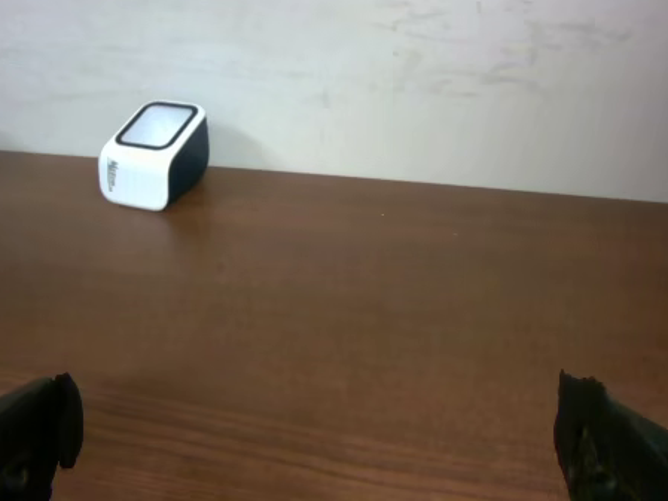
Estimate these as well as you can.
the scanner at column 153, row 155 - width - 12.8 centimetres
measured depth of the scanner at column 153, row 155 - 51.8 centimetres
